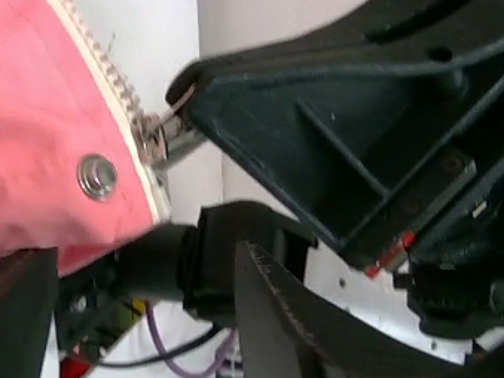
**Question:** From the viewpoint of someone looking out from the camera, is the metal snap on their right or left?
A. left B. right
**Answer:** A

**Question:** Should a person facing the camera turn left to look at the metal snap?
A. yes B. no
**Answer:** B

